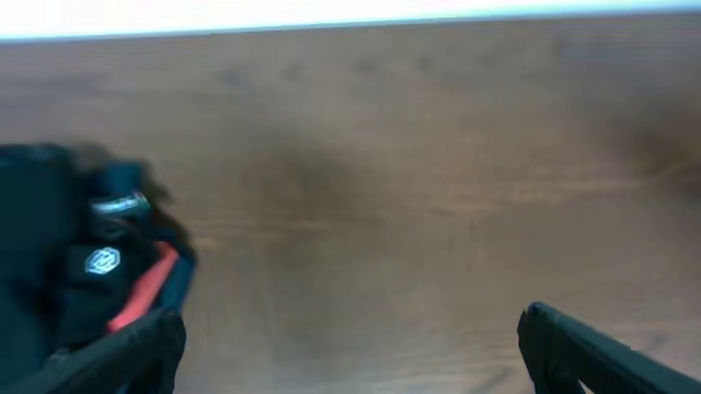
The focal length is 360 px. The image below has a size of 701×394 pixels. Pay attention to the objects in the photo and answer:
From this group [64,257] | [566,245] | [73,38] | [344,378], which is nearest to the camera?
[64,257]

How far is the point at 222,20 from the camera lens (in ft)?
1.729

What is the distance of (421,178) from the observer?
46.0 centimetres

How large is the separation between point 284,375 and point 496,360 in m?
0.222

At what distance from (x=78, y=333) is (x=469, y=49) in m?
0.598

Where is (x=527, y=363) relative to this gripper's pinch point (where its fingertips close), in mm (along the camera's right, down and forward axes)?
(47, 10, -3)

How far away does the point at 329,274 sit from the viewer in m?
0.397

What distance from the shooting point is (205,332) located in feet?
1.182

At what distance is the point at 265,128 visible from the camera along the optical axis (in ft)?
1.539

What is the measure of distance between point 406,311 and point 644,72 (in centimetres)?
57.8

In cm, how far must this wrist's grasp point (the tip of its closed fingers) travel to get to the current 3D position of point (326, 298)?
30.2

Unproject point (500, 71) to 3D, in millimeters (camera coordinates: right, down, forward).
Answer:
(230, -198, 555)

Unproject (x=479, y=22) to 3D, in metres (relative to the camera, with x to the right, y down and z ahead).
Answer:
(0.213, -0.297, 0.599)

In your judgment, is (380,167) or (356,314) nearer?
(356,314)

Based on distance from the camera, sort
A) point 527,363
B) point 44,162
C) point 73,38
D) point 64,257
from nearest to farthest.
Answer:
point 527,363 → point 64,257 → point 44,162 → point 73,38

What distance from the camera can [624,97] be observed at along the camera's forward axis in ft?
1.834

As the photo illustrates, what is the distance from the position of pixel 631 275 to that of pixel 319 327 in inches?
15.12

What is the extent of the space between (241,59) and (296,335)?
387mm

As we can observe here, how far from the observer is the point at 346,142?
472mm

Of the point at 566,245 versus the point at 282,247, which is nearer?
the point at 282,247

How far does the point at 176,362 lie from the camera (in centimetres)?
9.3

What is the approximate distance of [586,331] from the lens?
0.241 feet

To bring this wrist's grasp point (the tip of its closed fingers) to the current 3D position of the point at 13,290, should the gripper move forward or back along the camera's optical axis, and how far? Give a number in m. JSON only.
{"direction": "forward", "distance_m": 0.129}

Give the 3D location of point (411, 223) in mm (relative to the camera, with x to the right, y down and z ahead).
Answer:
(70, 32, 432)

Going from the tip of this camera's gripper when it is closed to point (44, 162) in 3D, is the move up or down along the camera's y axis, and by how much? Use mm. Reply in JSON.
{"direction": "up", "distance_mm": 63}

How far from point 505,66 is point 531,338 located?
0.566 m

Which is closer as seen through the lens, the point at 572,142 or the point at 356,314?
the point at 356,314
